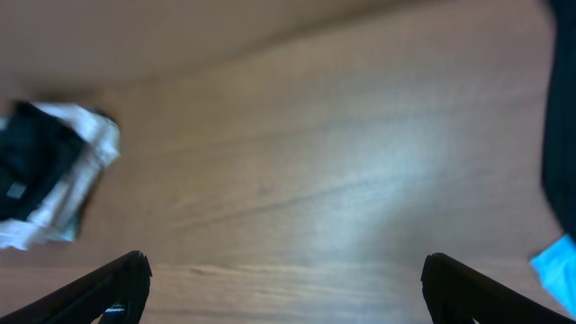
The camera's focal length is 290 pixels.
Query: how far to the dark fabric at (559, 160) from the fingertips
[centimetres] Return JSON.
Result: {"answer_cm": 42.2}
